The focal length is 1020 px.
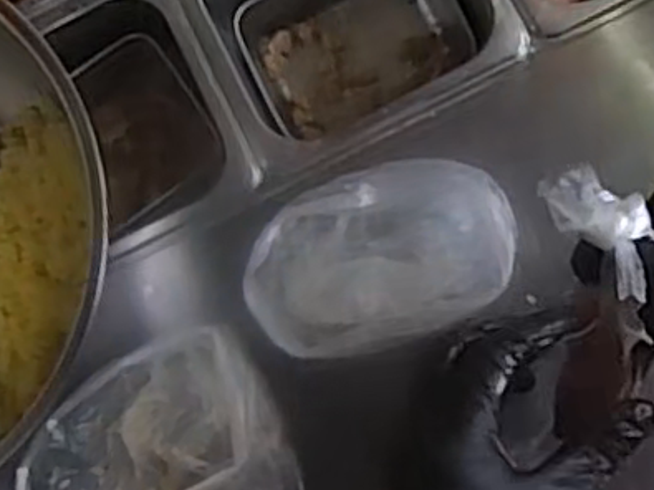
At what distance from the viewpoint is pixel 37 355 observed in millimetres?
566

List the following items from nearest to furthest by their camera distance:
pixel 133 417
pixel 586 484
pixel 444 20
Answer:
pixel 586 484, pixel 133 417, pixel 444 20

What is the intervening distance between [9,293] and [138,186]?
15.3cm

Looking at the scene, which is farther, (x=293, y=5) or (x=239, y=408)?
(x=293, y=5)

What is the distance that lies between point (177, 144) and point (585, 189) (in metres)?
0.32

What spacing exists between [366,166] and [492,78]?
9.1 cm

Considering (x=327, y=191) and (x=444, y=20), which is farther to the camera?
(x=444, y=20)

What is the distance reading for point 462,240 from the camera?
1.938 feet

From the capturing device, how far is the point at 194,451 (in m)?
0.60

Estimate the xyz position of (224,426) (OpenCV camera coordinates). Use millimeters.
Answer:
(-59, 105, 588)

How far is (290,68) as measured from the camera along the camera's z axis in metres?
0.70

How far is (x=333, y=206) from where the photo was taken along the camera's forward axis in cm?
58.8

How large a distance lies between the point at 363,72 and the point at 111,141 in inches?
7.14

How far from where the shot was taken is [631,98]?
607mm

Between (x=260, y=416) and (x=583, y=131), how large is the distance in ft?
0.82

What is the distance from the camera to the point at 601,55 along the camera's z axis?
59.9cm

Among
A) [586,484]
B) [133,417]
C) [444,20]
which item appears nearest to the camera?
[586,484]

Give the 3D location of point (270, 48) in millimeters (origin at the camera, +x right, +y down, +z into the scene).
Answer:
(-39, -136, 706)

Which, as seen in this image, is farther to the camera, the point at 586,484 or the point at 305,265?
the point at 305,265

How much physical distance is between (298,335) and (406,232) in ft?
0.28

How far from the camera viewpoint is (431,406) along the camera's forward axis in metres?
0.45

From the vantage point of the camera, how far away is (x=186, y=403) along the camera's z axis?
585mm

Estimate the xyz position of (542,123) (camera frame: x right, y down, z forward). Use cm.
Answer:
(12.6, -7.2, 60.8)
